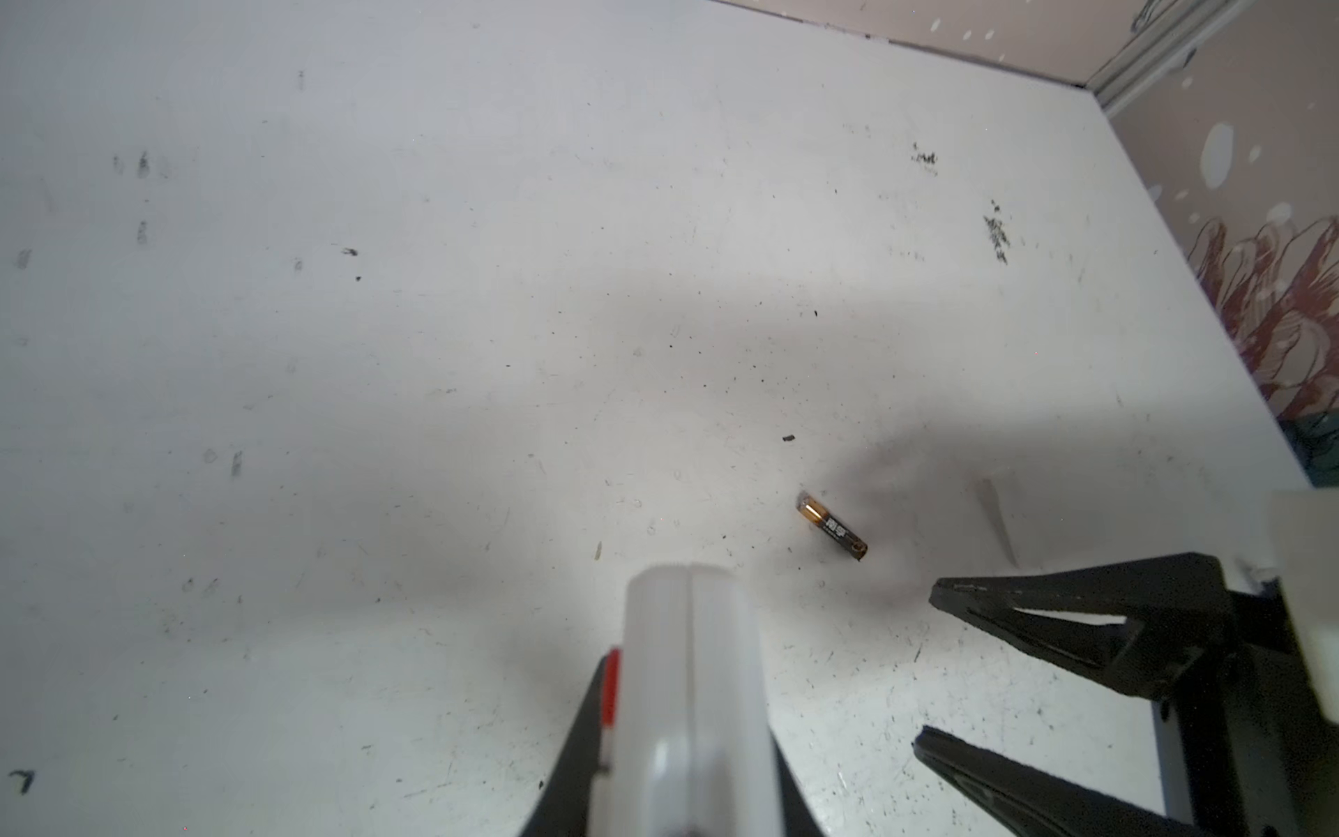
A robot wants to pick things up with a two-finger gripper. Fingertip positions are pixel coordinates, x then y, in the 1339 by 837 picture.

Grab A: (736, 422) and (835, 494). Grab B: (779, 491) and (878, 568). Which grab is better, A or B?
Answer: B

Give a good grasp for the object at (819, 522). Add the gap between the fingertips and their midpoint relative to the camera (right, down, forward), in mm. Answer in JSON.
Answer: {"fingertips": [[817, 554], [840, 508]], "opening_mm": 32, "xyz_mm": [93, 66, 271]}

